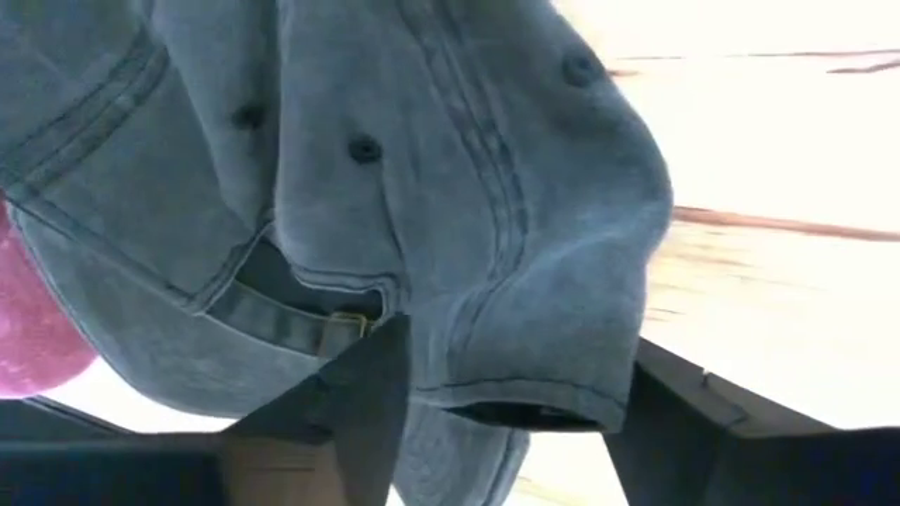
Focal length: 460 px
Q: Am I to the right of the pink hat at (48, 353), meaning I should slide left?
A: Yes
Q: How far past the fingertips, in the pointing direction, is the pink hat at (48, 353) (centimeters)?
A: Still 11 cm.
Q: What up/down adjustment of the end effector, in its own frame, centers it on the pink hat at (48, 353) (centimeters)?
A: Move 8 cm down.
